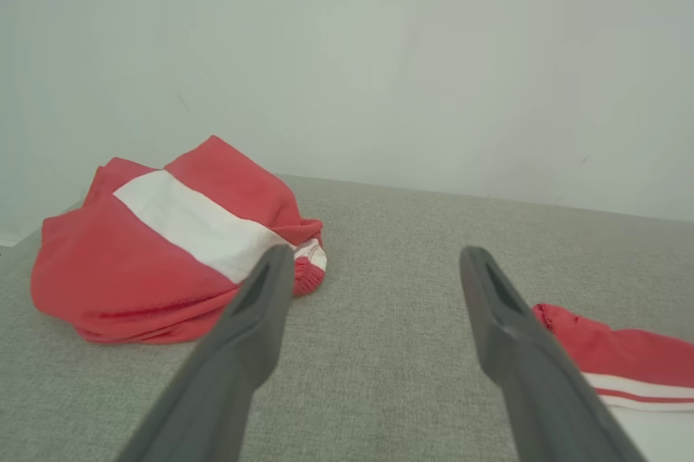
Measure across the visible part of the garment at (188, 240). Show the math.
Real size ≈ 17.6 cm
Opposite edges: (32, 276), (300, 216)
Apparent size = √((300 − 32)² + (276 − 216)²) = 275 px
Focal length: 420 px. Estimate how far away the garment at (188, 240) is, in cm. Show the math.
Distance from the camera = focal length × real size / apparent size = 420 × 17.6 / 275 = 26.9 cm
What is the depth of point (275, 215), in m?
0.270
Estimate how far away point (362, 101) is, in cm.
58.5
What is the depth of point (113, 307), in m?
0.231
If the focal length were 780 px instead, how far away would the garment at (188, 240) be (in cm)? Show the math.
Distance from the camera = focal length × real size / apparent size = 780 × 17.6 / 275 = 49.9 cm
